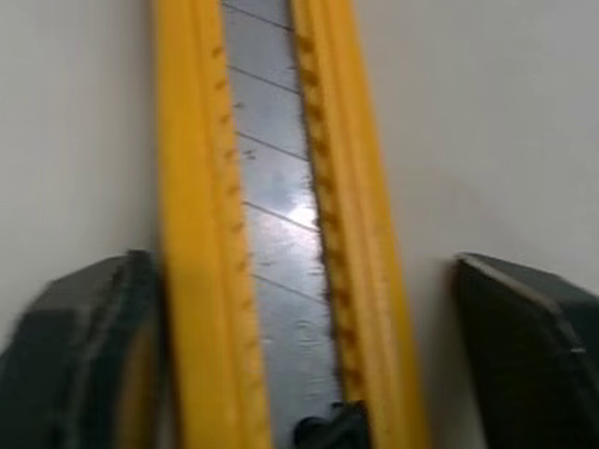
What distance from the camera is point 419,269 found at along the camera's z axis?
91 millimetres

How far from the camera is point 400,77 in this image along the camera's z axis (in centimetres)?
9.8

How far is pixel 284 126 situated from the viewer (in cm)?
9.9

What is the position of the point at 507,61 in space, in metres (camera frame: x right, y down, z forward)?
(0.028, -0.022, 0.101)

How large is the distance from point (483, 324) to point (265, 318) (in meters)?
0.027

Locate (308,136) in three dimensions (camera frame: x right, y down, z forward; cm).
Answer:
(0.1, -1.2, 9.9)

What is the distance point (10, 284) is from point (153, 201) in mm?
21

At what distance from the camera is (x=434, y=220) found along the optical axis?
3.67 inches

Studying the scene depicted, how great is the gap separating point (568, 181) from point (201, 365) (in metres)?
0.053

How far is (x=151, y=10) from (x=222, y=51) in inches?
0.44

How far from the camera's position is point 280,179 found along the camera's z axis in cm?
9.7

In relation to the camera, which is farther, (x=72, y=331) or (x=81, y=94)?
(x=81, y=94)

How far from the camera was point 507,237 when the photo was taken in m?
0.094

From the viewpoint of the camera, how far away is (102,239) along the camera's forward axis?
9.1 cm

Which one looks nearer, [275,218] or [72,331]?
[72,331]

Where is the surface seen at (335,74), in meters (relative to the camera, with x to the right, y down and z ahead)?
(0.005, -0.020, 0.101)

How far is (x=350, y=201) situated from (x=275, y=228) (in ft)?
0.033

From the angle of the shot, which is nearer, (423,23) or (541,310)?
(541,310)

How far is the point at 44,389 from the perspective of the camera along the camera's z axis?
6.3 centimetres

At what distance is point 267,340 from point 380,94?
0.035 meters

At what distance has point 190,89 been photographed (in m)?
0.102
